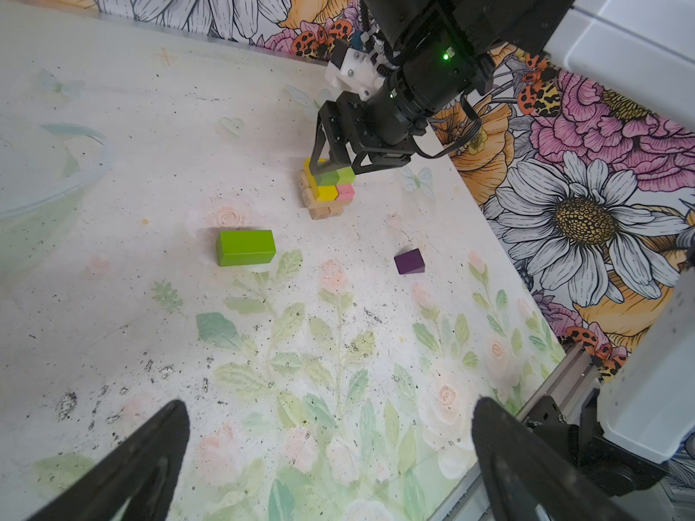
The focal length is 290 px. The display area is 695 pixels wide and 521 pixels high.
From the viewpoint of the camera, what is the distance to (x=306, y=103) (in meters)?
0.53

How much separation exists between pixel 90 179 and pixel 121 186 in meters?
0.03

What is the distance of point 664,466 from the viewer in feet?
1.17

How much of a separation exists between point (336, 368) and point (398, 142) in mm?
254

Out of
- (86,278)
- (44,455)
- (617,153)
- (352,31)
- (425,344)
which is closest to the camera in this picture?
(44,455)

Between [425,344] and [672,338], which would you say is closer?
[672,338]

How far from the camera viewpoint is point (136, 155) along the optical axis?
1.083 feet

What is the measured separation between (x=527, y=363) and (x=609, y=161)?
38.6cm

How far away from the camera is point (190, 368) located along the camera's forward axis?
0.28 meters

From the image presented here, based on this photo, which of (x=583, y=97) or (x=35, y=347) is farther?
(x=583, y=97)

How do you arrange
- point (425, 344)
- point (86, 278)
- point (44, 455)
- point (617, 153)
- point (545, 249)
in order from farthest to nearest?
point (545, 249)
point (617, 153)
point (425, 344)
point (86, 278)
point (44, 455)

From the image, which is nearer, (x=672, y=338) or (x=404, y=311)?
(x=672, y=338)

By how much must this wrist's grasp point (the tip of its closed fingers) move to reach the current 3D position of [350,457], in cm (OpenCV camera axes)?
(0.8, 14.9, 22.5)

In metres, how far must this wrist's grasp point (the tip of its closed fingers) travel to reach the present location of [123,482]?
0.05

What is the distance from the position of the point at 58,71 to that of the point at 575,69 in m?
0.52

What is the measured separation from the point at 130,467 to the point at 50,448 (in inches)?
9.40

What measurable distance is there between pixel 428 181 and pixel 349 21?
35.3 cm

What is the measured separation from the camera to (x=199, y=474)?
250mm

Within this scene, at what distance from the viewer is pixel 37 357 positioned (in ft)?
0.74

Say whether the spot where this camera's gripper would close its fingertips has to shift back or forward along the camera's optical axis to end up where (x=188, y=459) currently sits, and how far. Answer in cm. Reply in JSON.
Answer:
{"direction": "forward", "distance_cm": 15.5}

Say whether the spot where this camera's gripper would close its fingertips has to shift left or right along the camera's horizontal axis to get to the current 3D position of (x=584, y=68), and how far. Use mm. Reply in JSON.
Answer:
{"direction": "right", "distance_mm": 172}

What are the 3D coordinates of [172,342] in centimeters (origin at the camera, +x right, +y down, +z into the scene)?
(-16.9, 7.3, 27.7)

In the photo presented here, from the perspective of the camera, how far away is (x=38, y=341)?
229mm

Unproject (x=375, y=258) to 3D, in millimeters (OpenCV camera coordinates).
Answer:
(42, -4, 459)

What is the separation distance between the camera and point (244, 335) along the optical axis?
313 millimetres

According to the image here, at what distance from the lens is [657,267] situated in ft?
1.82

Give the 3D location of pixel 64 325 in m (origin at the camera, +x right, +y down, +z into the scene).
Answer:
(-0.243, 0.052, 0.240)
